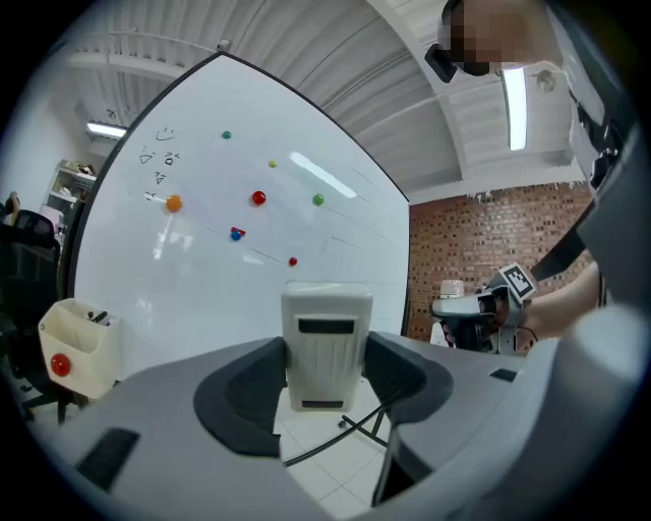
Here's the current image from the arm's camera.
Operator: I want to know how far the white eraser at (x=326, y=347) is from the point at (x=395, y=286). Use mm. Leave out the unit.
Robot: 746
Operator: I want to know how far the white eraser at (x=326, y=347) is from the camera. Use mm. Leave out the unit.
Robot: 82
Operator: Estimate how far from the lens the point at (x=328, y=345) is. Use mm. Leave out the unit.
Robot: 82
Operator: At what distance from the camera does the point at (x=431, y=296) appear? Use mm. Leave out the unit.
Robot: 1660
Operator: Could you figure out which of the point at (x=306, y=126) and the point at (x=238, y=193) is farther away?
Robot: point at (x=306, y=126)
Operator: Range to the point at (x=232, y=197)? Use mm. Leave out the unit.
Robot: 276
